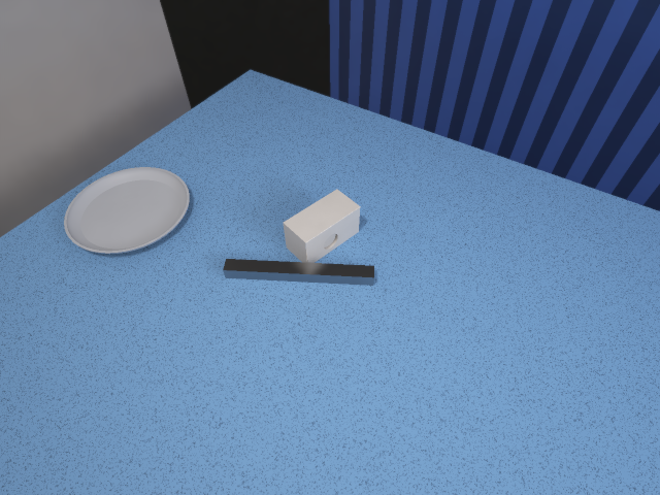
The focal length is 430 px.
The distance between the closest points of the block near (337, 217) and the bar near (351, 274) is 4 mm.
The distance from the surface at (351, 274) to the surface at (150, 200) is 266 mm.
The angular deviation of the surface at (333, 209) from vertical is 90°.
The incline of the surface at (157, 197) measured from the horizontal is 0°.
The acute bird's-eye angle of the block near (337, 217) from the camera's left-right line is 42°.
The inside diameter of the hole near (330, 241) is 20 mm.
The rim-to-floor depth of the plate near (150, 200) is 10 mm.
